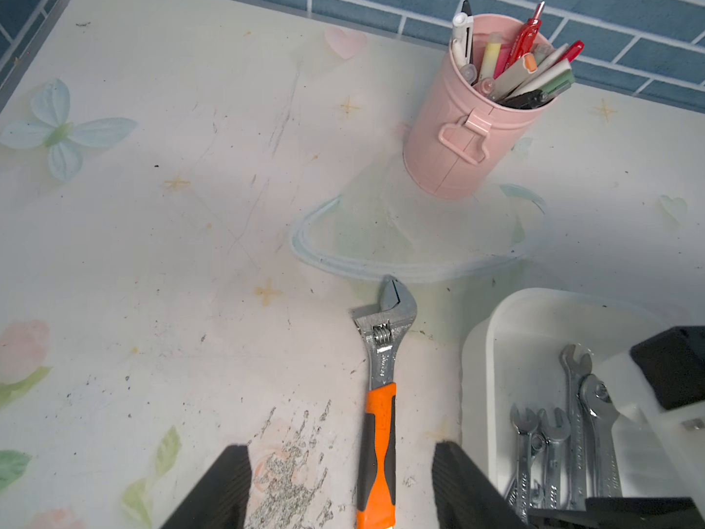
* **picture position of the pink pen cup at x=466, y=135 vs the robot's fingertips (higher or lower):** Higher
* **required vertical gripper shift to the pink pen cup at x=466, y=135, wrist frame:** Up: 5 cm
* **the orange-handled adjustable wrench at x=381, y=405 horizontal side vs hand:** Right
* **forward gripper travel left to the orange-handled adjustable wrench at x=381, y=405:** 12 cm
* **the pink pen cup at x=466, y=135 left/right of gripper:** Right
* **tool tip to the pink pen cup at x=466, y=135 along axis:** 22 cm
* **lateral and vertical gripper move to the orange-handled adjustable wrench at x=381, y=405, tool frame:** Right: 3 cm, down: 13 cm
